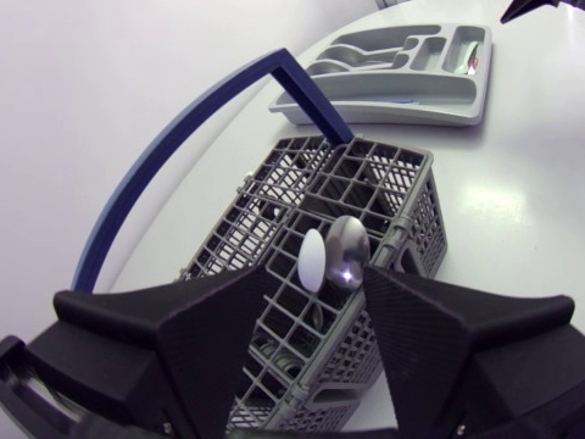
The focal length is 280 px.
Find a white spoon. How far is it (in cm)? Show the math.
Location: (312, 259)
Edges: (309, 290), (314, 229)
Size in pixels = √((314 - 309)² + (290 - 229)²) = 61 px
Real size ≈ 3.0 cm
Depth = focal length × real size / size in pixels = 280 × 3.0 / 61 = 13.8 cm
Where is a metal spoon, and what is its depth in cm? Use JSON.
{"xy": [345, 242], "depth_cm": 12.4}
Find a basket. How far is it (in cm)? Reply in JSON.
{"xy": [289, 354], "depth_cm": 12.8}
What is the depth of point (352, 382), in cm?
15.4
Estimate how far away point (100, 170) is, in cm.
50.3
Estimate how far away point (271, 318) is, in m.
0.145
